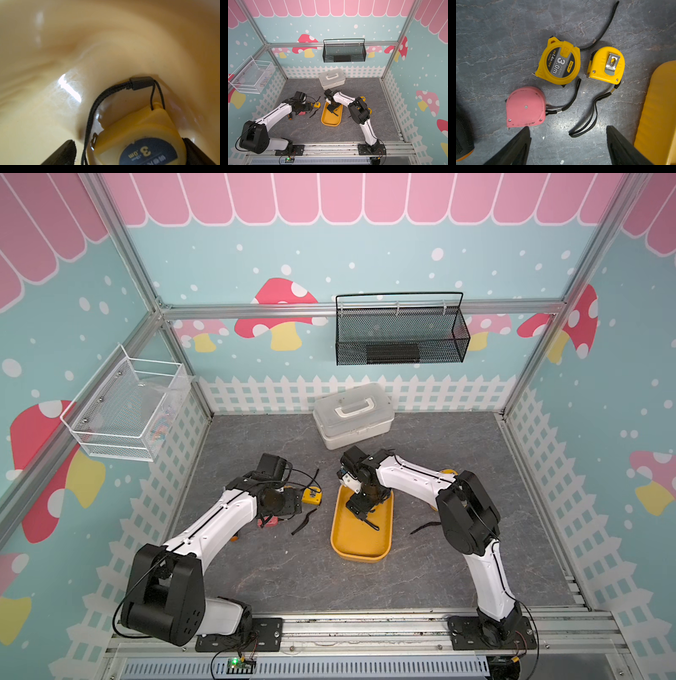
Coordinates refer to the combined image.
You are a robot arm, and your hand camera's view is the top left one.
[INFO] gripper lateral delta to the blue-labelled tape measure at (143, 153): right: 1.0cm
